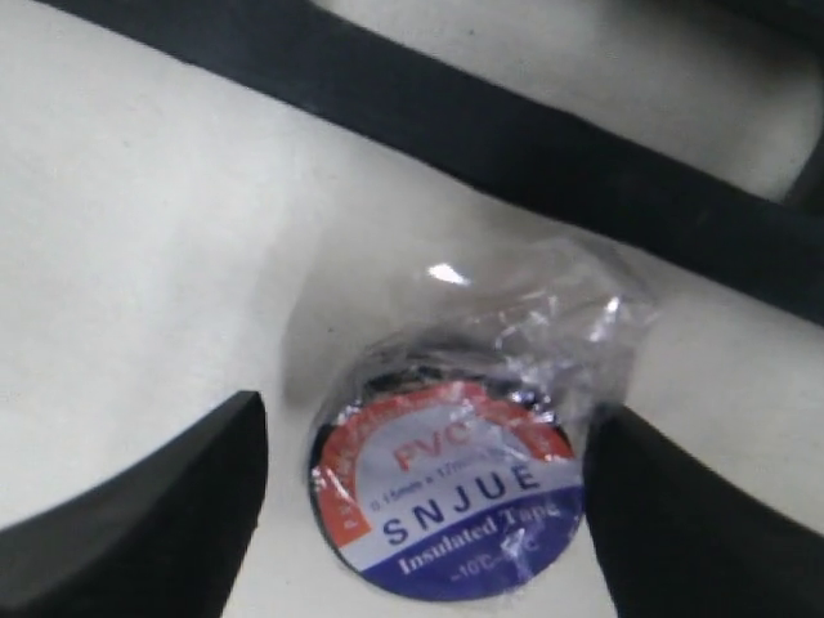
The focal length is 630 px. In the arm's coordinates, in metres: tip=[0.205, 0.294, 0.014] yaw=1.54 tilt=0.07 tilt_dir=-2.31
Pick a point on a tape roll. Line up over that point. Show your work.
Tape roll: at (451, 495)
Where the gripper would land: (418, 463)
Offset right in the image ≈ 0.006 m
Offset up in the image ≈ -0.007 m
Image right, in the arm's axes = (cos(yaw), sin(yaw)) = (cos(1.54), sin(1.54)) = (0.031, 1.000)
Image up, in the arm's axes = (-sin(yaw), cos(yaw)) = (-1.000, 0.031)
Move = offset right · image right + offset up · image up = 0.006 · (0.031, 1.000) + (-0.007) · (-1.000, 0.031) = (0.007, 0.006) m
Target = tip + move = (0.205, 0.294) + (0.007, 0.006) = (0.212, 0.300) m
Length of the move = √(0.007² + 0.006²) = 0.009 m
Already lined up (within 0.02 m)? 0.009 < 0.02, so yes
